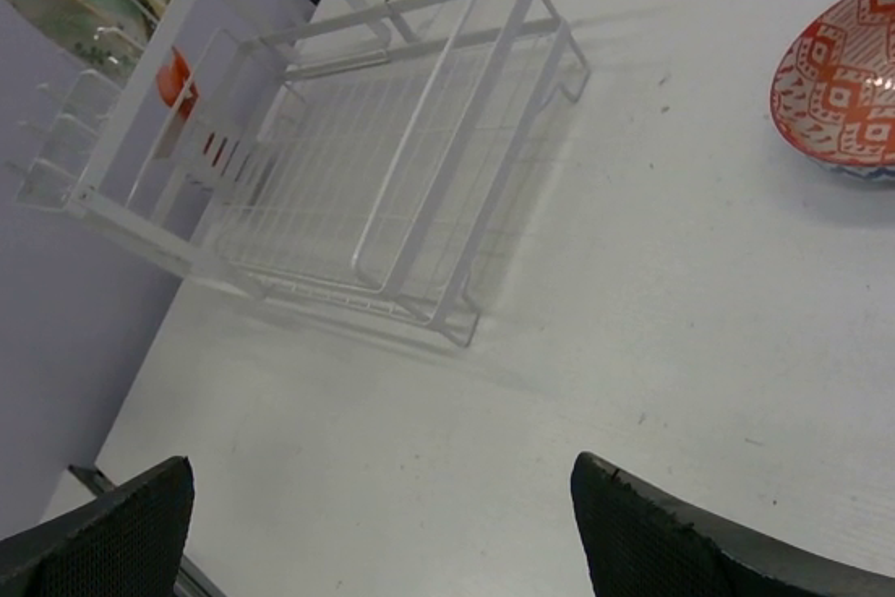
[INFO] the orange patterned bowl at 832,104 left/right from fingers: right 26 centimetres
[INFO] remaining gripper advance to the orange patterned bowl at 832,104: 27 centimetres
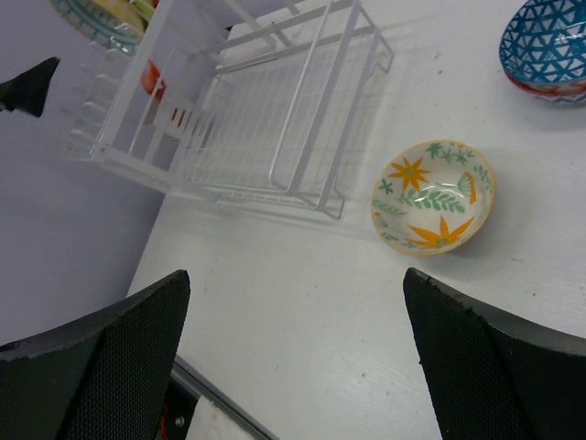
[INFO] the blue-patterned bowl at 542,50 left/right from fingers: right 24 centimetres
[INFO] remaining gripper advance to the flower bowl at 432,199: 19 centimetres
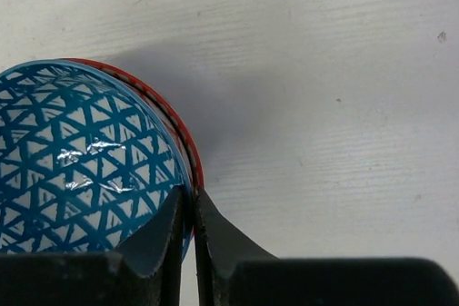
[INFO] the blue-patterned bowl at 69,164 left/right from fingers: left 7 centimetres
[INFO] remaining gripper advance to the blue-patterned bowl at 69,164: 4 centimetres
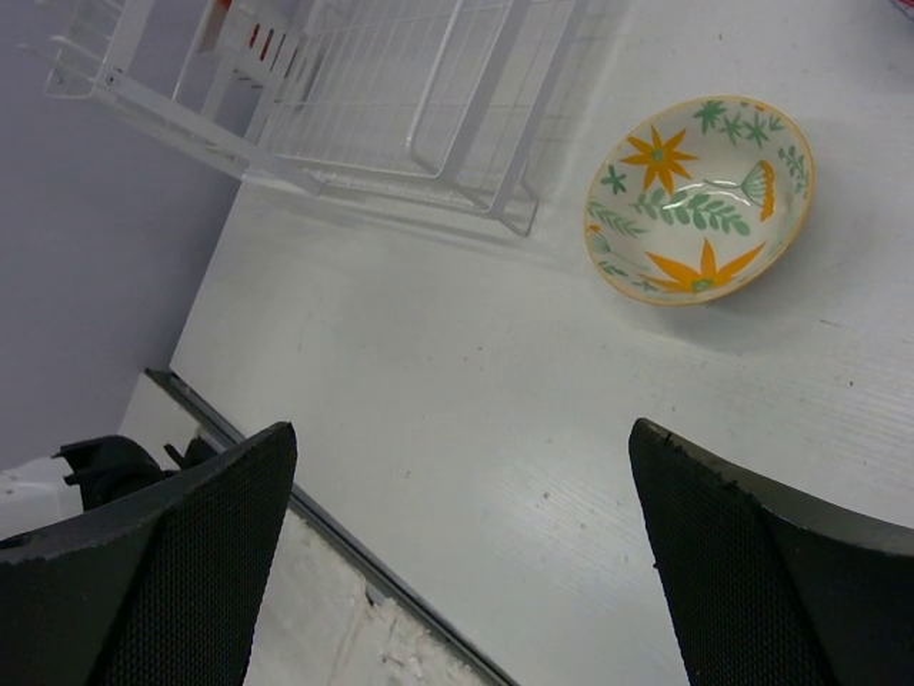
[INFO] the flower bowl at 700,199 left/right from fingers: right 14 centimetres
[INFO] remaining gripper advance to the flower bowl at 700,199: 21 centimetres
